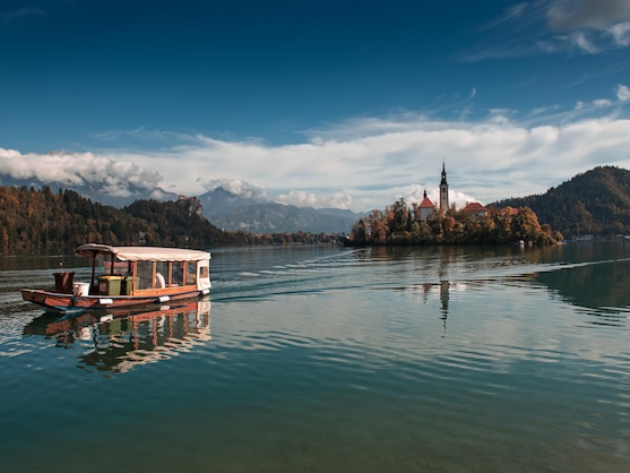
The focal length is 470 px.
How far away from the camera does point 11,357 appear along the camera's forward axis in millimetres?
23203

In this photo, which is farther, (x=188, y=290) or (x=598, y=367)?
(x=188, y=290)

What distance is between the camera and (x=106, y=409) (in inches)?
629

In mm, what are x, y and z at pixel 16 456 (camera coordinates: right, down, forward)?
(-7997, 5900, 12723)

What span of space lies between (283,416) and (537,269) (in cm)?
6783

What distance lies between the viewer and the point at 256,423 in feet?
47.0

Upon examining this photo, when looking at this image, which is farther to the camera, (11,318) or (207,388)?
(11,318)

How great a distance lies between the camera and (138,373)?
20.0 m

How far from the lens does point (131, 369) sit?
2078cm

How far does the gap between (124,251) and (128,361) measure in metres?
17.2

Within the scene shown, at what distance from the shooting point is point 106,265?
135 feet

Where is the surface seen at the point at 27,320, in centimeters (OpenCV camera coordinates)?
(-1999, 588, 3305)

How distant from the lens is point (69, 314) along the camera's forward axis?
116 feet

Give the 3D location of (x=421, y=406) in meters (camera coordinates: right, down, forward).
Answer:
(3.50, 5.60, 15.31)

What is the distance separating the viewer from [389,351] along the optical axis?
890 inches

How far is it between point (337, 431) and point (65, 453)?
746 centimetres

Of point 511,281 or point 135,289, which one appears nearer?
point 135,289

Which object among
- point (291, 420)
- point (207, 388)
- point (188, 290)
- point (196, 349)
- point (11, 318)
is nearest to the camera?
point (291, 420)

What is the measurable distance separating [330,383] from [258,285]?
36.6m

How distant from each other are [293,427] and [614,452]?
28.4 feet

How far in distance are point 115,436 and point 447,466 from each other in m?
9.34

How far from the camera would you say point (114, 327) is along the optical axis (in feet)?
101

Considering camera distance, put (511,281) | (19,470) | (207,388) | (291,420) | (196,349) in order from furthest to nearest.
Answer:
1. (511,281)
2. (196,349)
3. (207,388)
4. (291,420)
5. (19,470)
